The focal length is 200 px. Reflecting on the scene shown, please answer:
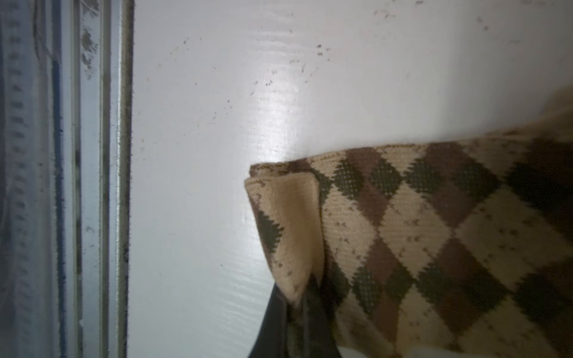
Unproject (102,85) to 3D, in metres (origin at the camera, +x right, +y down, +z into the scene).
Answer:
(-0.129, -0.056, 0.135)

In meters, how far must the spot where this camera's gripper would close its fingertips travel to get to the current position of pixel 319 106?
0.082

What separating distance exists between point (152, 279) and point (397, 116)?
0.176 metres

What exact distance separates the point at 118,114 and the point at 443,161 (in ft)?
0.605

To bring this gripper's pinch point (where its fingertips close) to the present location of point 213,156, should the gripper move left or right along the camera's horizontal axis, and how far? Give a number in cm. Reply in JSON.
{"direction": "left", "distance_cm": 4.5}

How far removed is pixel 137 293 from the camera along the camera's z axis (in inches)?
5.65

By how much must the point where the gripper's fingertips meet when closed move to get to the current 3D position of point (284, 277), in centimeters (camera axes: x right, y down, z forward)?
(-0.2, -1.4, -1.9)

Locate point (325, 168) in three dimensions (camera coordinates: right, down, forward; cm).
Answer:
(1.5, -0.2, 9.1)

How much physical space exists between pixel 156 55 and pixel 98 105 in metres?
0.056

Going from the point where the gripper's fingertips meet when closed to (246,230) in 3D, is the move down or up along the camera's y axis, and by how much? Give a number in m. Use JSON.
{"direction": "up", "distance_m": 0.021}

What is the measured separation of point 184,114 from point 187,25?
0.047 m

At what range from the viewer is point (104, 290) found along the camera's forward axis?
152mm

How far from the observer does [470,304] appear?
0.076 metres

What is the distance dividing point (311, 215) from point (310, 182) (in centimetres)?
1.4

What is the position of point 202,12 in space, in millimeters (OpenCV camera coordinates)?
(-51, -84, 112)

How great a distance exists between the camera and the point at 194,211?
0.123 metres

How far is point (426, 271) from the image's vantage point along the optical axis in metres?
0.082

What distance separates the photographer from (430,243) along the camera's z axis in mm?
81

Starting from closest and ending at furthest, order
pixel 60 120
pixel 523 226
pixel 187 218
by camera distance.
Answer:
pixel 523 226 < pixel 187 218 < pixel 60 120

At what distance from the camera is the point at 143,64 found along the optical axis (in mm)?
127

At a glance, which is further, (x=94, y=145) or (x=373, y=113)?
(x=94, y=145)

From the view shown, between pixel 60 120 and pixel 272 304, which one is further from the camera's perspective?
pixel 60 120

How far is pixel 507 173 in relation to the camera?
0.072 meters

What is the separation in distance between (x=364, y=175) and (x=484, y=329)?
0.068 metres

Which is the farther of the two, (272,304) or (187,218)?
(187,218)

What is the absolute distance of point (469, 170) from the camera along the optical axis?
0.075 m

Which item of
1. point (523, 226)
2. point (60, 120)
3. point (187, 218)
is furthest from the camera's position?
point (60, 120)
